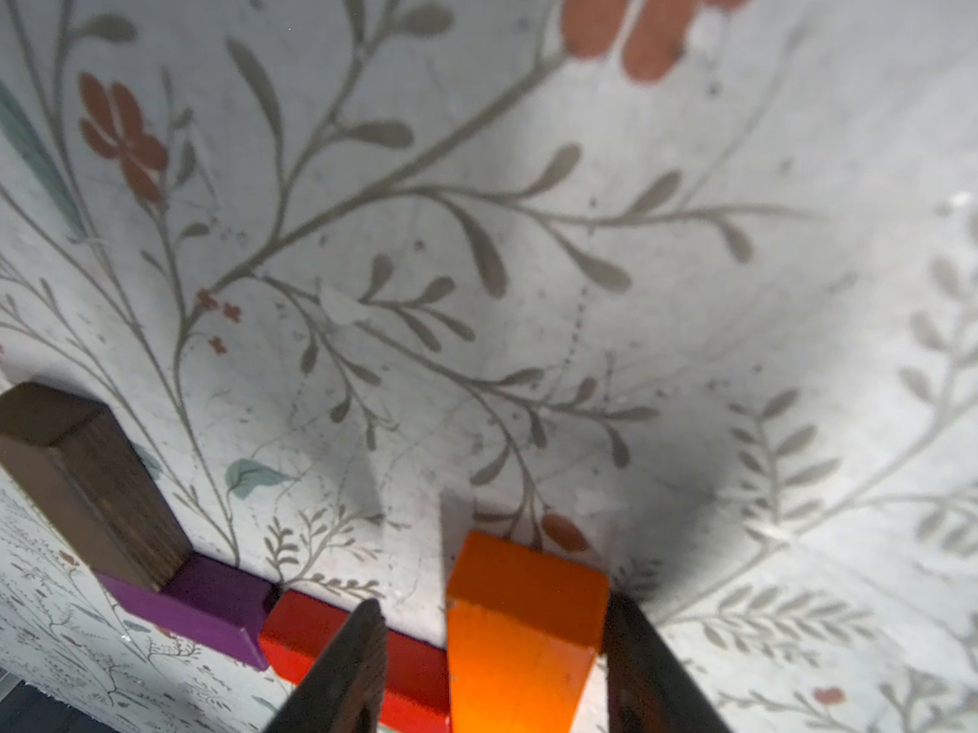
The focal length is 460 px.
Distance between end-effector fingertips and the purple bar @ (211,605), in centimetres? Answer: Looks like 10.2 cm.
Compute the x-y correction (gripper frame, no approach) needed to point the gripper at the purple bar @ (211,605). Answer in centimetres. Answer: Shift 9.1 cm left and 3.7 cm down.
